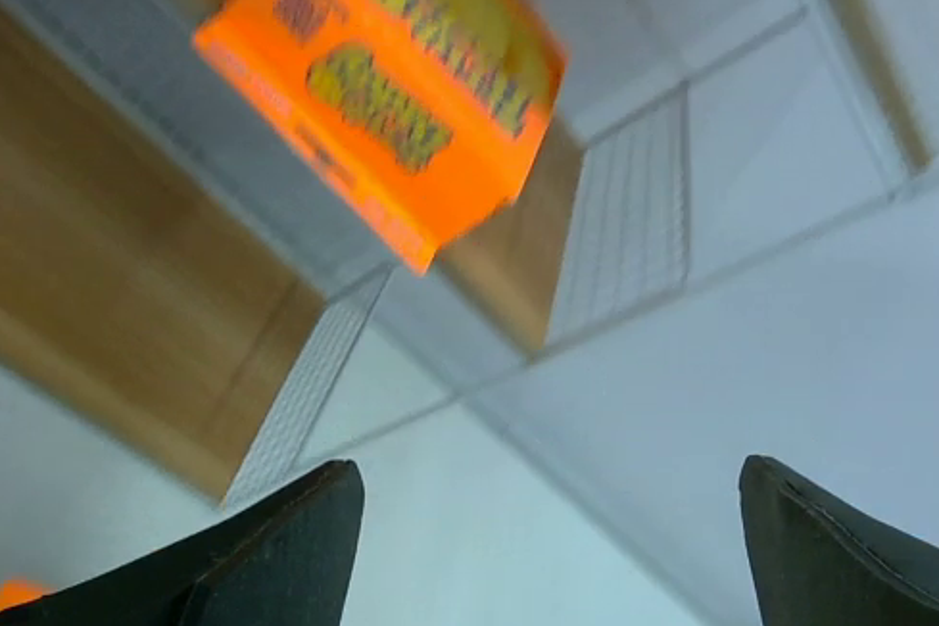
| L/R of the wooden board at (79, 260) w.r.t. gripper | Left. |
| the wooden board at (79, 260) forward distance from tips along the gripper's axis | 24.3 cm. |
